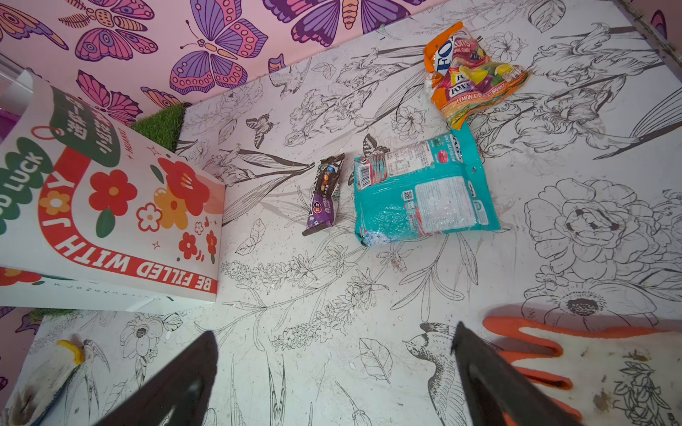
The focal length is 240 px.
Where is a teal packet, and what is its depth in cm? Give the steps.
Position in the image: (420, 195)
Endpoints: (356, 212), (485, 176)
Size in pixels = √((485 - 356)² + (212 - 176)²) = 134 px
True size ≈ 16.4 cm
Distance = focal length × true size / size in pixels = 240 × 16.4 / 134 = 29.4 cm
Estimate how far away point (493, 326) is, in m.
0.237
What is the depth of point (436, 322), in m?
0.267
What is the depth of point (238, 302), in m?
0.366
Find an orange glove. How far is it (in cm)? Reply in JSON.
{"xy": [590, 368], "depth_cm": 19.9}
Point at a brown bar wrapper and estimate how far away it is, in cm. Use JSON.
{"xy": [324, 195], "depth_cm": 35.5}
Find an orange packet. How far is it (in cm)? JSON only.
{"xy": [469, 70], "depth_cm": 32.2}
